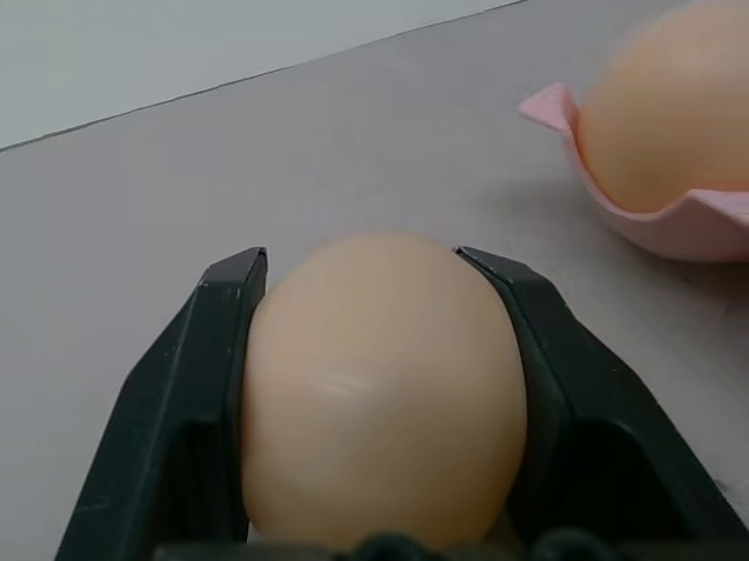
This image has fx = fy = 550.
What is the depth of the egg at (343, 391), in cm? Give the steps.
Physical span ≈ 3.4 cm
Endpoints: (243, 391), (524, 391)
Apparent span = 524 − 243 = 281 px
Depth = focal length × physical span / apparent span = 550 × 3.4 / 281 = 6.7 cm
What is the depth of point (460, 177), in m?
0.131
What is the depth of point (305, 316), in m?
0.069
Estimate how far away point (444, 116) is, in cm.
15.1
